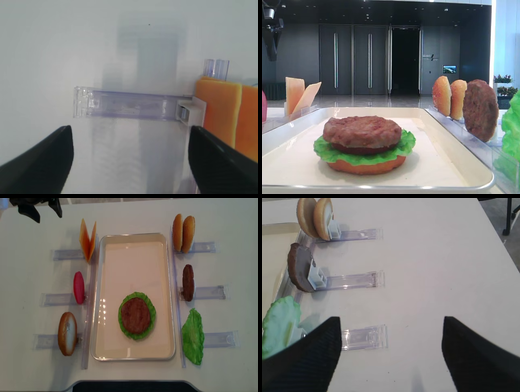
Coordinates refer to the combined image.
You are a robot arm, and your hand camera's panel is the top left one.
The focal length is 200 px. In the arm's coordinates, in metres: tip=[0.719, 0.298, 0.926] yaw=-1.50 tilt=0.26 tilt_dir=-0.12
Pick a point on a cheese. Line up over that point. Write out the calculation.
Cheese: at (219, 109)
Spot straight below the gripper: (123, 96)
Error right in the picture ≈ 0.089 m
Error up in the picture ≈ -0.001 m
Picture right, in the arm's axes = (cos(yaw), sin(yaw)) = (cos(-1.50), sin(-1.50)) = (0.071, -0.997)
Picture up, in the arm's axes = (-sin(yaw), cos(yaw)) = (0.997, 0.071)
Move = error right × picture right + error up × picture up = 0.089 × (0.071, -0.997) + (-0.001) × (0.997, 0.071) = (0.005, -0.089) m
Target = tip + move = (0.719, 0.298) + (0.005, -0.089) = (0.724, 0.209) m
Distance to move = √(0.005² + (-0.089)²) = 0.089 m
Lined up before the move (within 0.02 m)? 0.089 ≥ 0.02, so no
